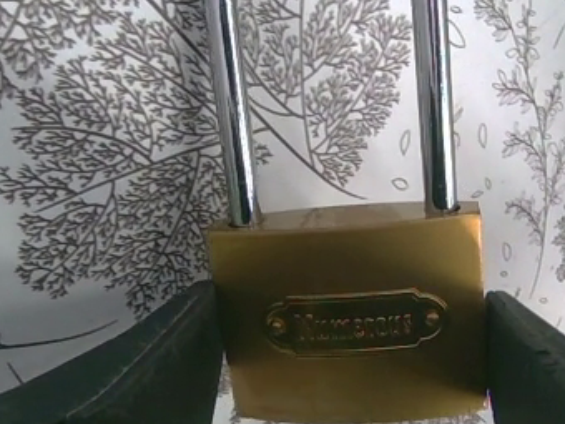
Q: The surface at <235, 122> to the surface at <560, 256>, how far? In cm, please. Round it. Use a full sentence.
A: A string stretched from the surface at <235, 122> to the surface at <560, 256> would measure 17 cm.
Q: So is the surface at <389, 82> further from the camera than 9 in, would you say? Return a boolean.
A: False
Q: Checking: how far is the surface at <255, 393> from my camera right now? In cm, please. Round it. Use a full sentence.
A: In this image, the depth of the surface at <255, 393> is roughly 14 cm.
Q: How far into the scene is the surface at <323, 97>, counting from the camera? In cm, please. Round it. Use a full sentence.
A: The surface at <323, 97> is at a depth of 16 cm.
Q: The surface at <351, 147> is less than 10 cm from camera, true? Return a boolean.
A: False
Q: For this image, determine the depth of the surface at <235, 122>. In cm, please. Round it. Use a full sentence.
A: The surface at <235, 122> sits 13 cm from the camera.
